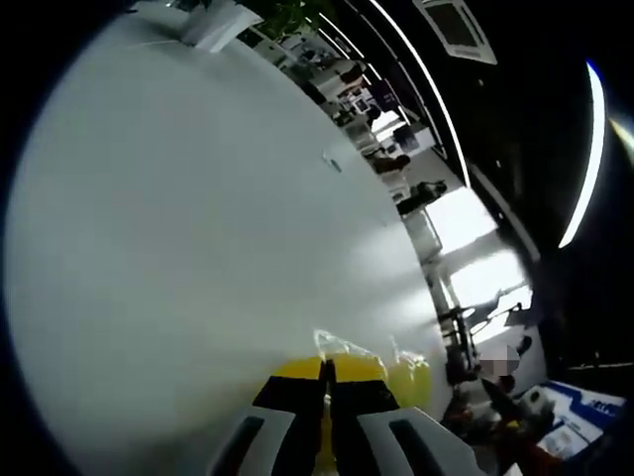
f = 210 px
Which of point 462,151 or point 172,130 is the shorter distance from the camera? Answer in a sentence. Point 172,130 is nearer the lens.
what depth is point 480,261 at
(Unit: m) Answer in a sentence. It's roughly 3.82 metres from the lens.
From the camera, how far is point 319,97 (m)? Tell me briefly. About 1.94 metres from the camera.
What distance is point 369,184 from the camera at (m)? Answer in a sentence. I'd estimate 0.72 metres.
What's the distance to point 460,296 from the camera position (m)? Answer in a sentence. That's 3.84 metres.
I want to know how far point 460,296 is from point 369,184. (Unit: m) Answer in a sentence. That's roughly 4.27 metres.
